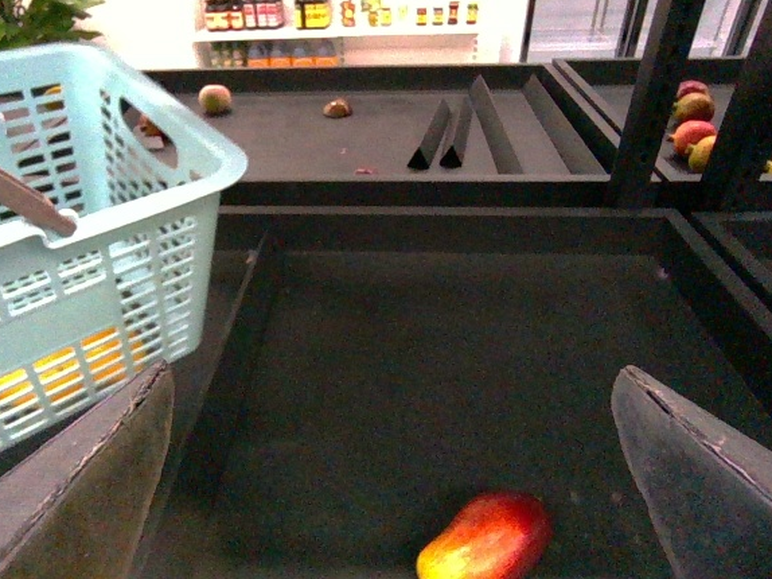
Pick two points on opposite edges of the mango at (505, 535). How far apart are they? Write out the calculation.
Physical size ≈ 8.9 cm
Opposite edges: (439, 535), (550, 535)
Size in pixels = 550 - 439 = 111 px
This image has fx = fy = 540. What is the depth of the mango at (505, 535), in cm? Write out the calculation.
Depth = focal length · physical size / size in pixels = 540 · 8.9 / 111 = 43.3 cm
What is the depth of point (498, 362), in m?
0.653
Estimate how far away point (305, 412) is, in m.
0.597
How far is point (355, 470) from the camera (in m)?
0.534
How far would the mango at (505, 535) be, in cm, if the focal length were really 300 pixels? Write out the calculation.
Depth = focal length · physical size / size in pixels = 300 · 8.9 / 111 = 24.1 cm
